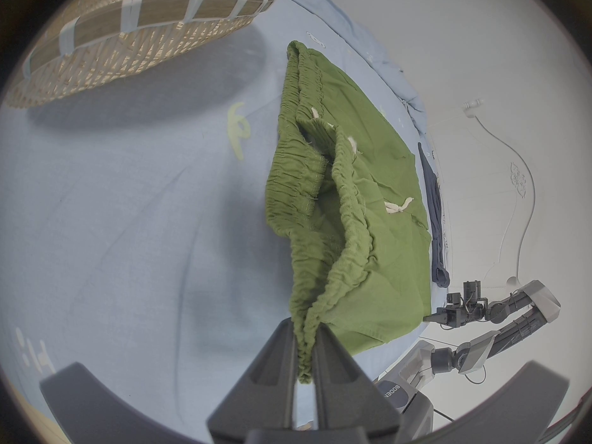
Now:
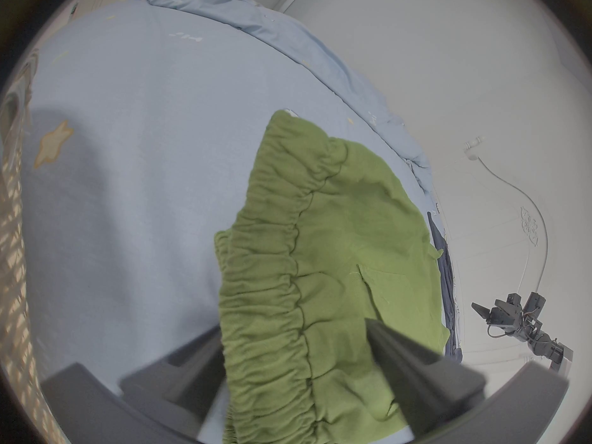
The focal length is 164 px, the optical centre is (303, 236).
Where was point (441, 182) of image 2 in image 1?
[439, 134]
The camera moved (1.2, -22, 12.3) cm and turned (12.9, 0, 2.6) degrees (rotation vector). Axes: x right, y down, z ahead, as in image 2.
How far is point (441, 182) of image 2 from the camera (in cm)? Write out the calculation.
In image 1: (439, 134)
Lens distortion: too large to triangulate
Estimated depth ≈ 93.1 cm
